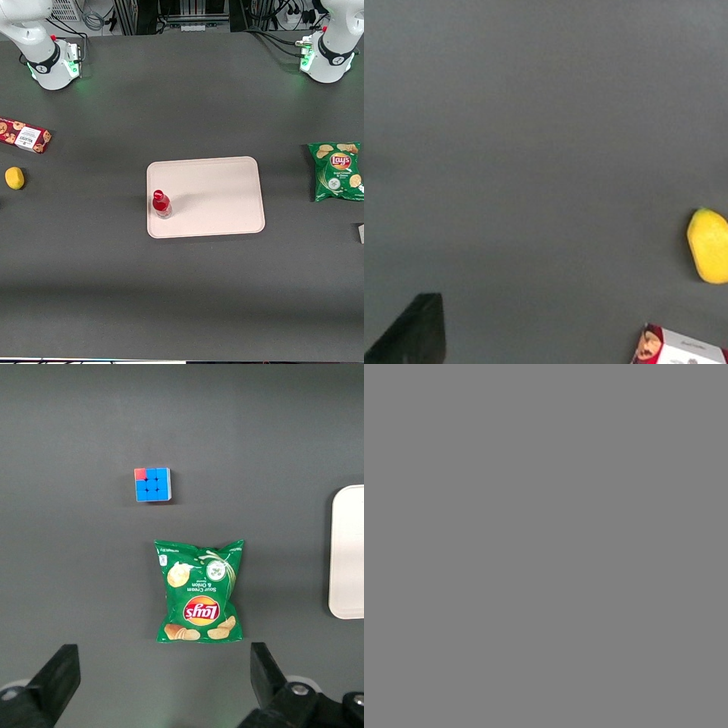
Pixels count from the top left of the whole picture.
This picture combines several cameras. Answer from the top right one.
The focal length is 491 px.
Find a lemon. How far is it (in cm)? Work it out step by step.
Pixel: (712, 245)
Endpoints: (702, 208), (723, 283)
Apparent size = √((723 - 702)² + (283 - 208)²) = 78 px
Real size ≈ 8.2 cm
Depth = focal length × real size / apparent size = 491 × 8.2 / 78 = 51.6 cm
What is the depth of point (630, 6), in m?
0.55
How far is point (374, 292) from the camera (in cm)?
56.7
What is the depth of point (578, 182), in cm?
55.9
